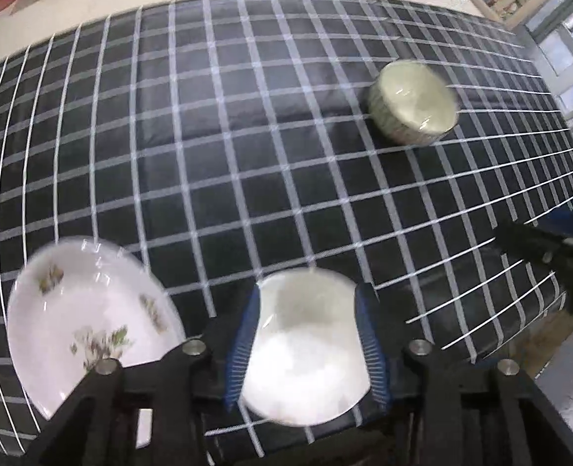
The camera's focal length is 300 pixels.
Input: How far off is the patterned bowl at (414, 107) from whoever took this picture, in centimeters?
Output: 28.4
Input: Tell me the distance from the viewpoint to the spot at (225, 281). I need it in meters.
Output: 0.268
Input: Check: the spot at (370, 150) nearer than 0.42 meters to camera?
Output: yes
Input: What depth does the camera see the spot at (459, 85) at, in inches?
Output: 14.8
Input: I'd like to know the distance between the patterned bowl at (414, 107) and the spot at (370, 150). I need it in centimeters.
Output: 7.0
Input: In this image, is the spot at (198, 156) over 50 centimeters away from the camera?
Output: no
